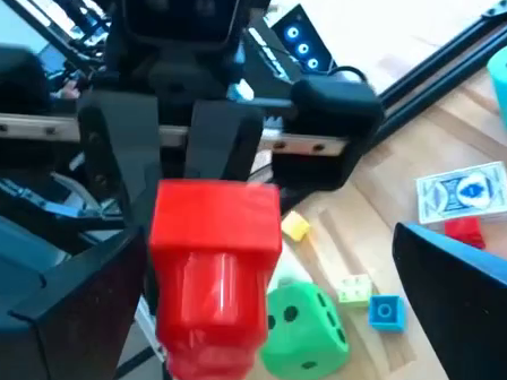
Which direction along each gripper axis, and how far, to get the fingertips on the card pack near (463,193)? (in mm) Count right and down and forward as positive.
+233, +101, +287
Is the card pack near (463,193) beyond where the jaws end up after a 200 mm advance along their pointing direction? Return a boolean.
True
